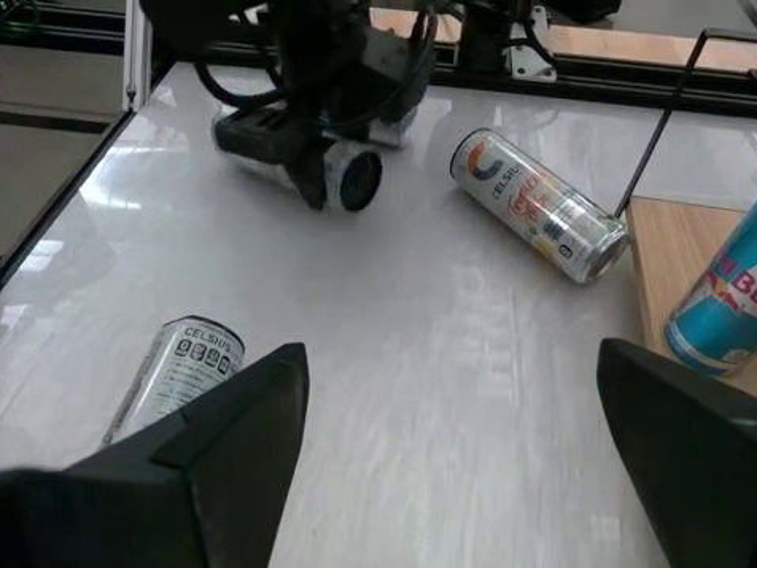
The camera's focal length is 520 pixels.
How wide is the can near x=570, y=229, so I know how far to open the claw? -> Roughly 5.2 cm
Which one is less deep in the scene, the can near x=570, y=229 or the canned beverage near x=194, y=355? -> The canned beverage
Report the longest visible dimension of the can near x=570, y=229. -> Roughly 15.9 cm
